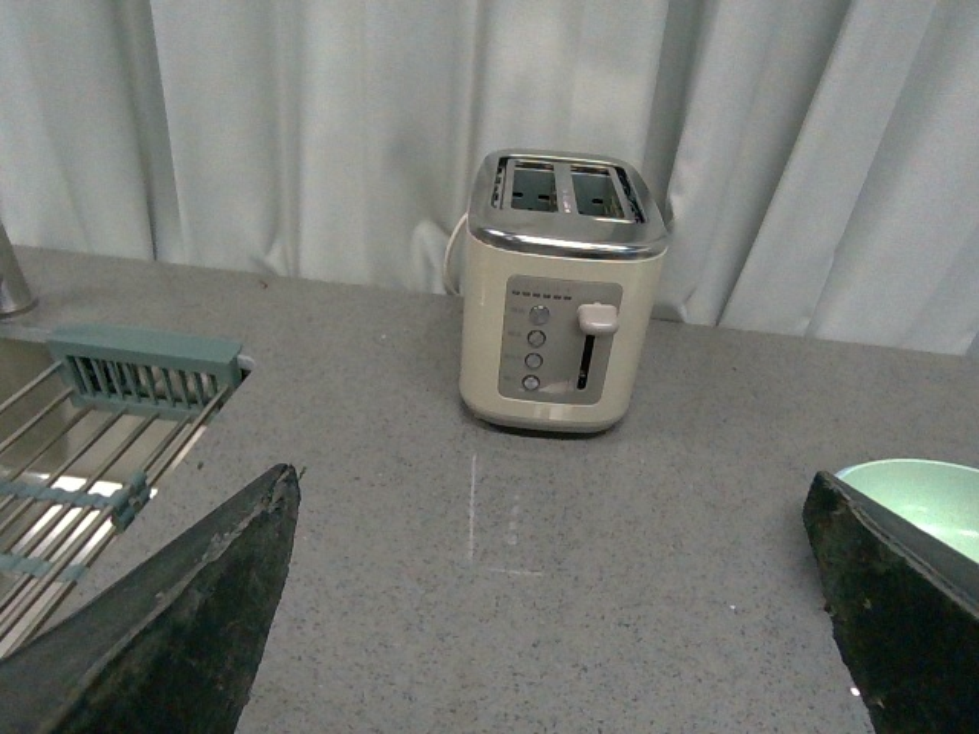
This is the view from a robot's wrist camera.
Side to side, the width of the cream toaster is about 14.1 cm.
The z-distance from the camera to the cream toaster is 42.5 cm.
